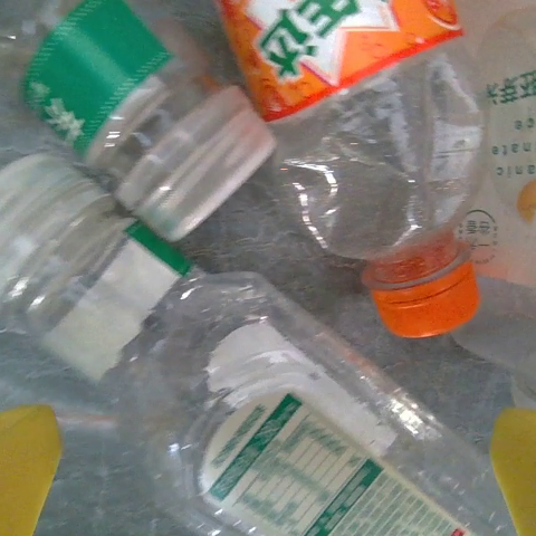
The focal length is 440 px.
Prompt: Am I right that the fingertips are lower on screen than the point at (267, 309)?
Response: yes

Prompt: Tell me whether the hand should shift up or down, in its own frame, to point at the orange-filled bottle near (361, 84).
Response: up

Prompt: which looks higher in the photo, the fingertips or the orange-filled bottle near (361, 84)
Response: the orange-filled bottle near (361, 84)

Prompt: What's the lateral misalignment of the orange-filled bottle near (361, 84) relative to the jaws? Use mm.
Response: right 18 millimetres

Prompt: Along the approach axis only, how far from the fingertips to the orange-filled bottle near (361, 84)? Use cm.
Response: about 3.0 centimetres

